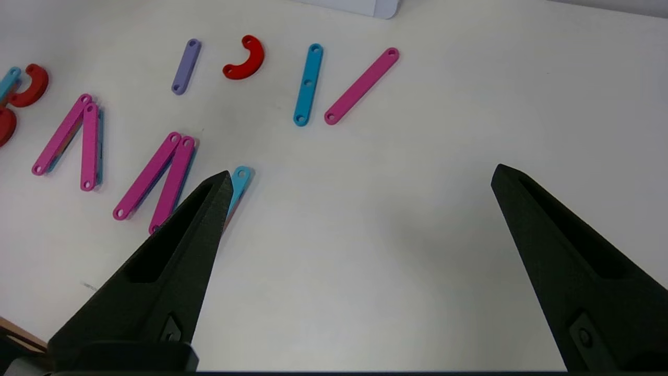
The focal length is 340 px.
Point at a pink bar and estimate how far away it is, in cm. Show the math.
Pixel: (383, 63)
Endpoints: (327, 122), (396, 49)
Size in pixels = sqrt((396 - 327)**2 + (122 - 49)**2) = 100 px
Actual size ~ 12.9 cm
Depth = focal length * actual size / size in pixels = 340 * 12.9 / 100 = 43.9 cm
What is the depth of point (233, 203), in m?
0.393
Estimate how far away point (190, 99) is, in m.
0.459
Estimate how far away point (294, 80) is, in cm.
44.1
